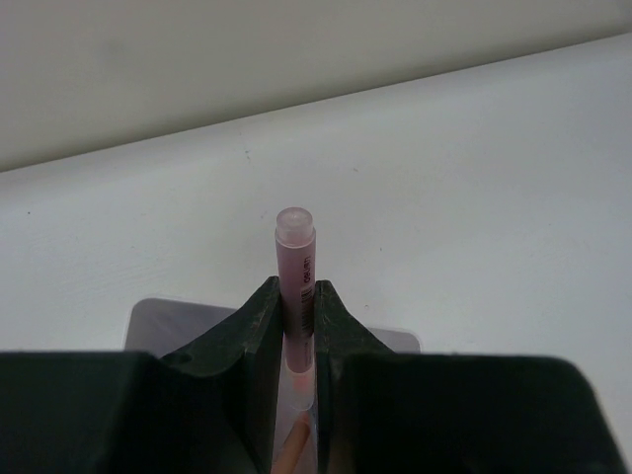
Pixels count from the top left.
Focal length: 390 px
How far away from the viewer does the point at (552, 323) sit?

310 mm.

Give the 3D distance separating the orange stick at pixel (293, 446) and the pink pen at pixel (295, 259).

118 mm.

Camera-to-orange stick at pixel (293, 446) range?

185 mm.

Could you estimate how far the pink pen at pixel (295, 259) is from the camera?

112 mm.

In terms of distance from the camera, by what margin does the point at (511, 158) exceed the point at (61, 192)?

52 mm.

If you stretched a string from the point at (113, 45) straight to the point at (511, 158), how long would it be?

363 mm.

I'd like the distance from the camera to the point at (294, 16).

308 mm.

